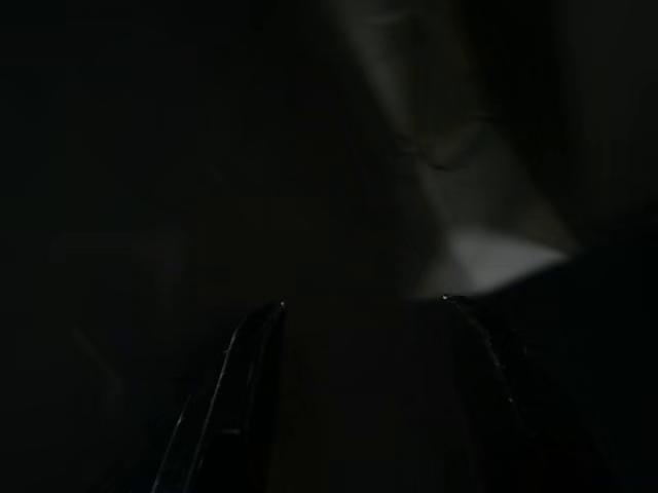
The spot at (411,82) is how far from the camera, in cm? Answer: 83.0
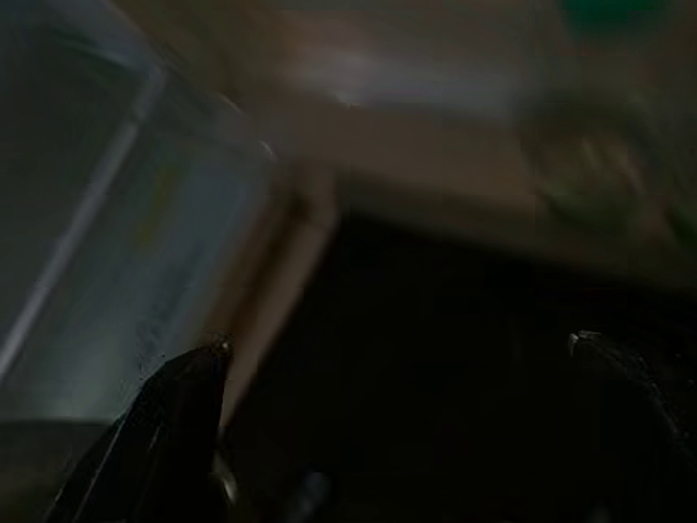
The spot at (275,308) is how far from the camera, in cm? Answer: 76.0
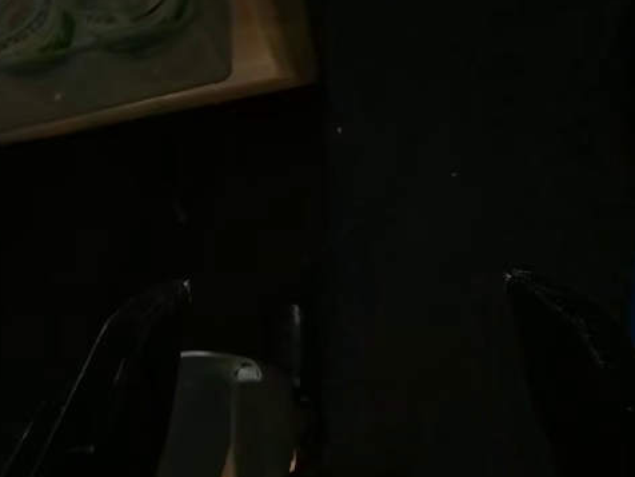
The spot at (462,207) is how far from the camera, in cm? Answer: 61.6
